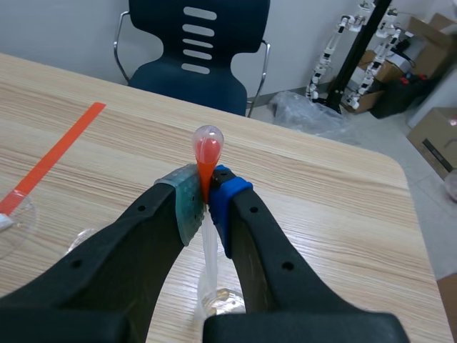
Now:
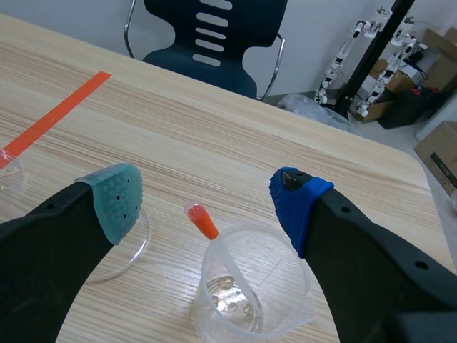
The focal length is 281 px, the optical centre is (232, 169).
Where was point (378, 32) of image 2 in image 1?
[362, 26]
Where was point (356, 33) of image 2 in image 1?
[341, 28]
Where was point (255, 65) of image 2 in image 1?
[243, 68]
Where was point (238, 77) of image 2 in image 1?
[227, 83]
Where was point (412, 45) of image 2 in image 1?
[397, 36]
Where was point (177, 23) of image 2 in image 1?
[164, 36]
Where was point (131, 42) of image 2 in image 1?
[120, 58]
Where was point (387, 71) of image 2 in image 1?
[374, 62]
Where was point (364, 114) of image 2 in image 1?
[355, 106]
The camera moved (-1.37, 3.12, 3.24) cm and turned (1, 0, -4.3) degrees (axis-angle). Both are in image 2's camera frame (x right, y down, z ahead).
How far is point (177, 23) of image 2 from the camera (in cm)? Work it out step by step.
Match in image 1: (164, 36)
Lens distortion: small
Corrected for the turn = (164, 36) rotated by (-1, 0, 4.3) degrees = (174, 37)
Shift in y = 37 - 23 = 14 px
Pixels from centre = 37 - 169 = -132 px
Depth = (focal length * move down - pixels from centre * move ahead) / shift = (281 * 3.12 - (-132) * 3.24) / 14 = (876.72 - (-427.68)) / 14 = 1304.4 / 14 = 93.2 cm
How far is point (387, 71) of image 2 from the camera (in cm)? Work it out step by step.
Match in image 1: (374, 62)
Lens distortion: small
Corrected for the turn = (374, 62) rotated by (-1, 0, 4.3) degrees = (381, 78)
Shift in y = 78 - 71 = 7 px, too small to triangulate
Depth: about 147.9 cm
